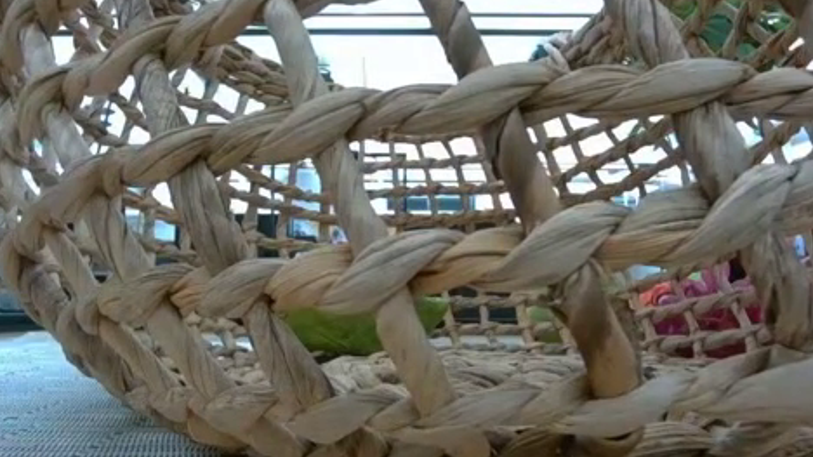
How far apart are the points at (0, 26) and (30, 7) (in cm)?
6.0
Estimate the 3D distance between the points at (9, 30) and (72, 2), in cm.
8.6
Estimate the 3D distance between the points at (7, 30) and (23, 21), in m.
0.034
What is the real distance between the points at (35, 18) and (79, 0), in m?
0.110
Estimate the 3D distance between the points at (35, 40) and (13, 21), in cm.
1.9
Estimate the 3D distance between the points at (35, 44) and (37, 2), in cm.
9.2
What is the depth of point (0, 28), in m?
0.392
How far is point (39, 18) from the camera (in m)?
0.422
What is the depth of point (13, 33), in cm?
39.7
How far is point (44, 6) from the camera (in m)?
0.349
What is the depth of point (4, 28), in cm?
39.3
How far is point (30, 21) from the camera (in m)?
0.423
